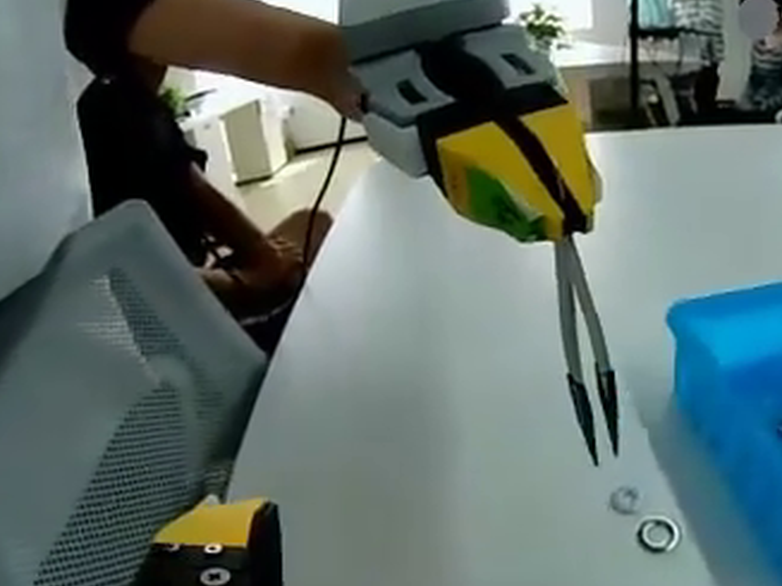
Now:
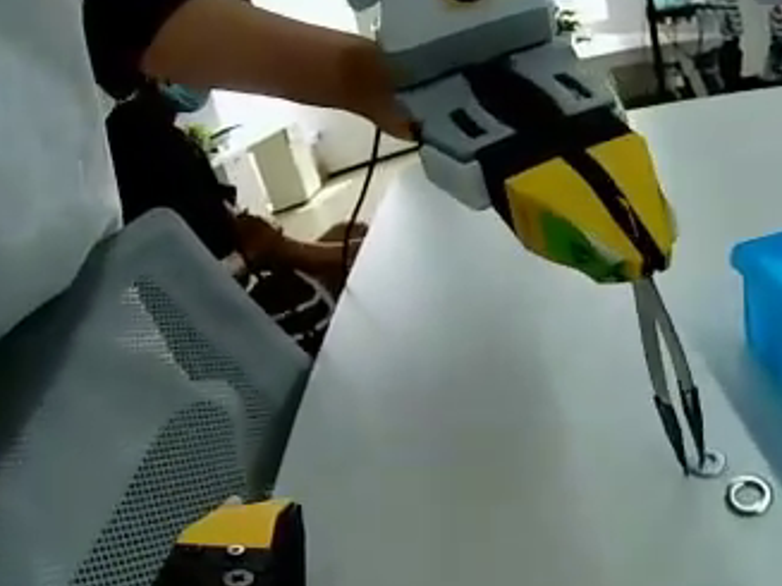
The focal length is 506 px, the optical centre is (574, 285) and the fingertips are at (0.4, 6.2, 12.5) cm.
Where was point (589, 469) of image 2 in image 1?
[516, 494]
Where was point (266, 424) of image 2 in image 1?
[221, 418]
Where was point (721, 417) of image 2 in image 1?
[641, 455]
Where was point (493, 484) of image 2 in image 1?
[430, 497]
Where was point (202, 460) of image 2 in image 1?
[160, 451]
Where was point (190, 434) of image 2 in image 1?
[149, 425]
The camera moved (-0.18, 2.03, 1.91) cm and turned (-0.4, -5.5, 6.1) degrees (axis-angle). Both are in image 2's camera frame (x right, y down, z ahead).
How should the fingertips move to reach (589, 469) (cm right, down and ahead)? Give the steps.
In image 1: (516, 494)
Lens distortion: too large to triangulate
Depth by eye ≈ 20.8 cm
Right of the camera ≈ 0.6 cm
Down from the camera ≈ 7.9 cm
Offset = (right, down, depth) - fingertips = (0.6, 7.9, 20.8) - (0.4, 6.2, 12.5) = (0.2, 1.7, 8.3) cm
Would the fingertips close on that exact spot? no
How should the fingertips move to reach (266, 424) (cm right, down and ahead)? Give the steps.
In image 1: (221, 418)
Lens distortion: too large to triangulate
Depth by eye ≈ 27.1 cm
Right of the camera ≈ -19.6 cm
Down from the camera ≈ 8.9 cm
Offset = (right, down, depth) - fingertips = (-19.6, 8.9, 27.1) - (0.4, 6.2, 12.5) = (-20.0, 2.7, 14.6) cm
Would the fingertips close on that exact spot? no
